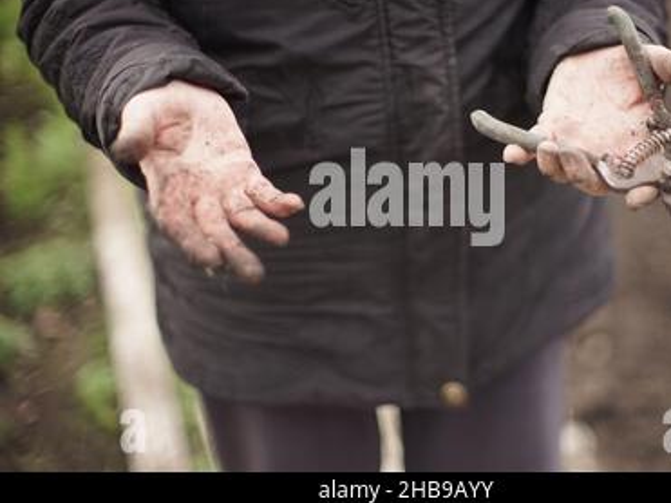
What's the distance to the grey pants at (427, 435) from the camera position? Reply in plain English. Roughly 137 centimeters from the viewpoint.
